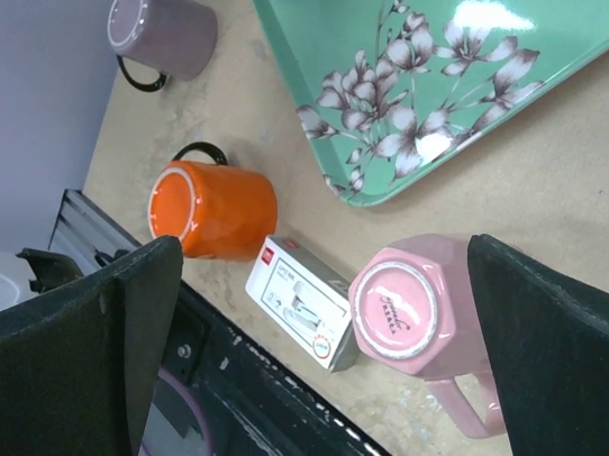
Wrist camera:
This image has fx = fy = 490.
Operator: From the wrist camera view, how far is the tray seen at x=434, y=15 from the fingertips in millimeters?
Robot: 278 millimetres
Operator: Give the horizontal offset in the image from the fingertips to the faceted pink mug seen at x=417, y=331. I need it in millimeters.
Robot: 43 millimetres right
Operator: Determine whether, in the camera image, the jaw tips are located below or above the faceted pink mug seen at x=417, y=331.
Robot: above
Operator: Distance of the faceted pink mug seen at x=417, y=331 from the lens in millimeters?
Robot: 231 millimetres
